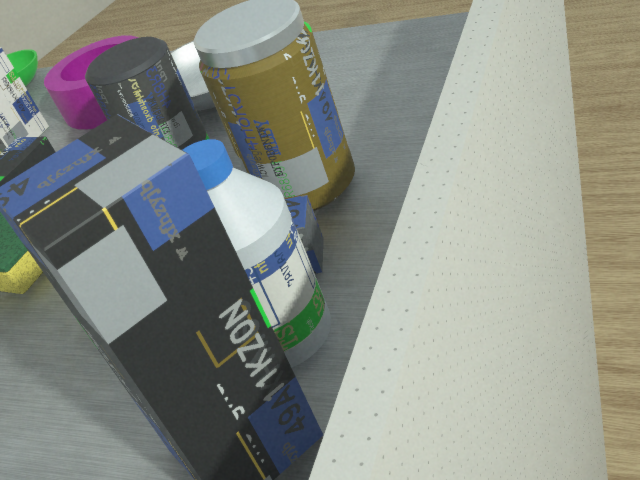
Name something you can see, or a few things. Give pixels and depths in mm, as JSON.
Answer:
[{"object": "can", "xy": [146, 90], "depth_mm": 627}]

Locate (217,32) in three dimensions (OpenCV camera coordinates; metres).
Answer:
(-0.071, -0.143, 0.530)

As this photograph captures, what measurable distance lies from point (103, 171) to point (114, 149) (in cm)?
1.6

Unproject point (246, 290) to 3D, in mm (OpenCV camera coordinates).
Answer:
(-34, 23, 354)

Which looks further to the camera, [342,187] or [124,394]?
[342,187]

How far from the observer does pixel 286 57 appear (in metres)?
0.512

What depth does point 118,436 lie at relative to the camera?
1.552 feet

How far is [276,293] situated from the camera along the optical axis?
44.0 cm

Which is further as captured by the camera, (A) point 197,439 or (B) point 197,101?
(B) point 197,101

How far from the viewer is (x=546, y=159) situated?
2.036 ft

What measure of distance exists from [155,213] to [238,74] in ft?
0.744

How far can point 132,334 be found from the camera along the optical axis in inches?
12.73

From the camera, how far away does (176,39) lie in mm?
3362

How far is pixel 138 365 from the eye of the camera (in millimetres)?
331

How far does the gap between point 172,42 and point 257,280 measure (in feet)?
10.207

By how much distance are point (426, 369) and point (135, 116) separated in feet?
1.378

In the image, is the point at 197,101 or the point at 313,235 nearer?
the point at 313,235

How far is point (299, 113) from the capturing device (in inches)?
21.07
